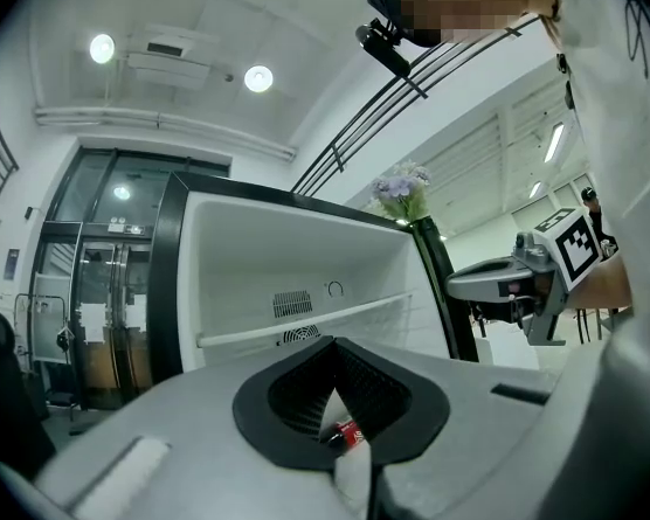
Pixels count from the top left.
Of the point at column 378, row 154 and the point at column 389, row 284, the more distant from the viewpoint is the point at column 378, row 154.
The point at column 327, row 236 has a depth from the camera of 25.4 centimetres.
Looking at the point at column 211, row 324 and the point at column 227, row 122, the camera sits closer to the point at column 211, row 324.
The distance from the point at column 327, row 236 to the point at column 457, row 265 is 609.0 centimetres.
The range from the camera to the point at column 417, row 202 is 33.3 centimetres.
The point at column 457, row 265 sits 469.6 centimetres from the camera.
